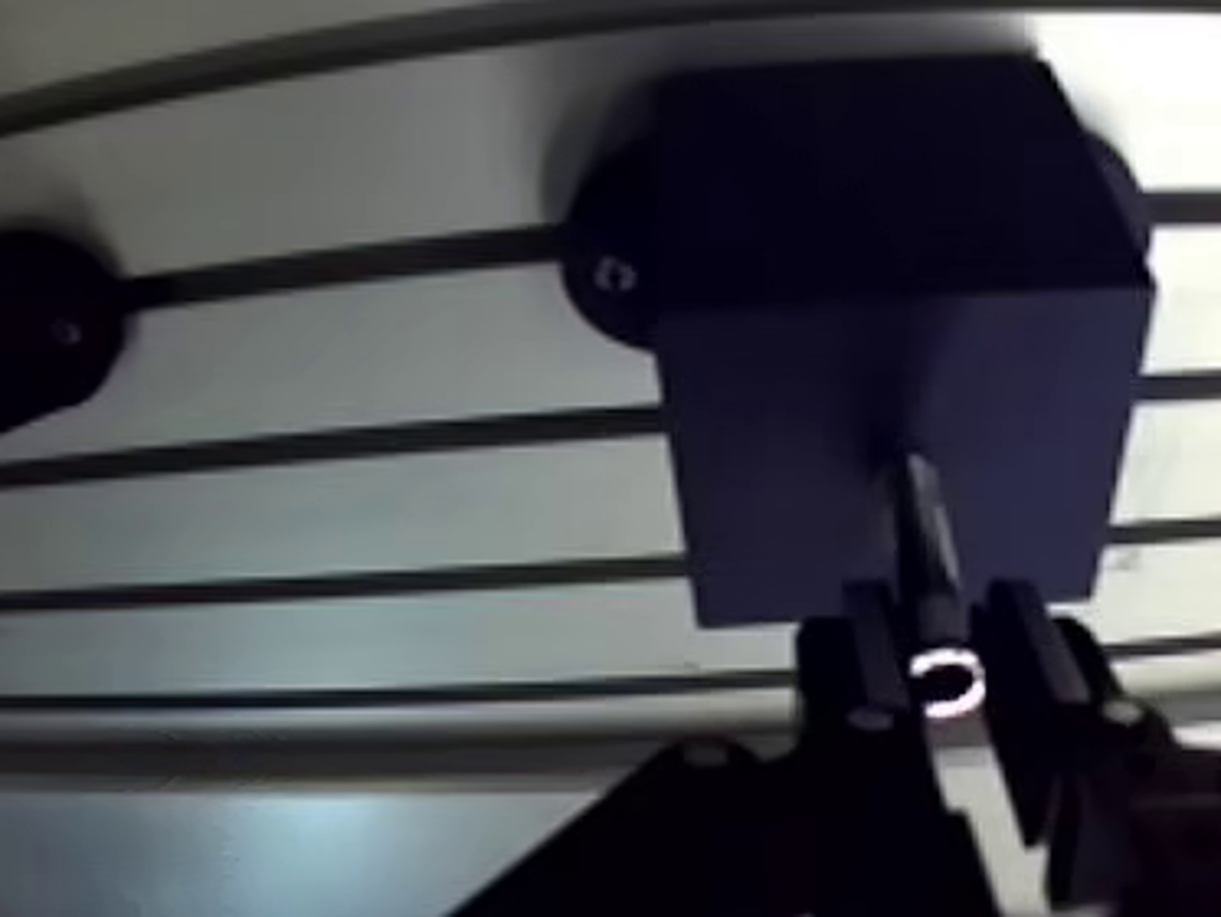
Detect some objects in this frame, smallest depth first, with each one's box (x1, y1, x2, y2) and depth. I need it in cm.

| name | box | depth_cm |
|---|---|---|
| dark blue box | [651, 56, 1152, 626] | 18.6 |
| black plastic part | [556, 134, 1152, 350] | 23.9 |

